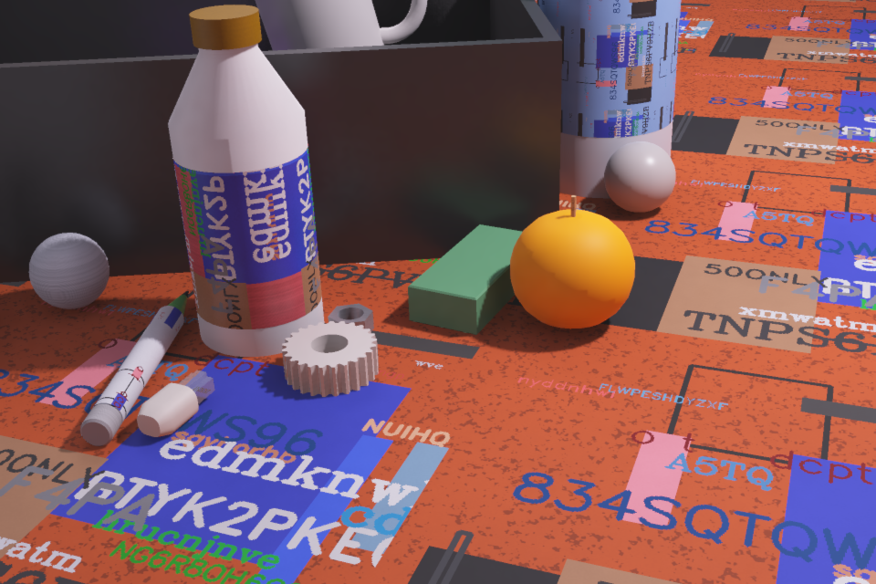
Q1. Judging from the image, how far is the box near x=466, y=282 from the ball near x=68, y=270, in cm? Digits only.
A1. 20.1

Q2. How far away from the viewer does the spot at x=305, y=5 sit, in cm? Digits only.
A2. 62.8

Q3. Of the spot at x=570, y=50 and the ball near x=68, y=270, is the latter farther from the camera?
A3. no

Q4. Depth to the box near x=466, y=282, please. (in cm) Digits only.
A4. 52.7

